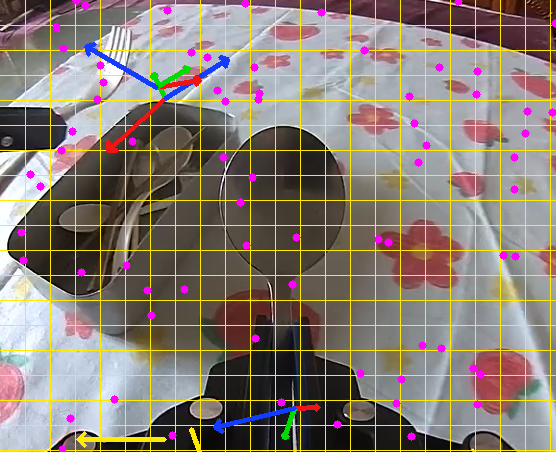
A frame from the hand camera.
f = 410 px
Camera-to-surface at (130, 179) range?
360 mm
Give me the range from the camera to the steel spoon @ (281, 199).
135 mm
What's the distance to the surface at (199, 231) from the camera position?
325 mm
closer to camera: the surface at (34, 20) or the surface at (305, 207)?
the surface at (305, 207)
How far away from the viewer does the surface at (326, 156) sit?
138 mm
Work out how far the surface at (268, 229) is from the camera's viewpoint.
134 mm
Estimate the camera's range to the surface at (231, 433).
76 mm
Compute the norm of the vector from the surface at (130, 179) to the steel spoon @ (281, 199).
266 mm
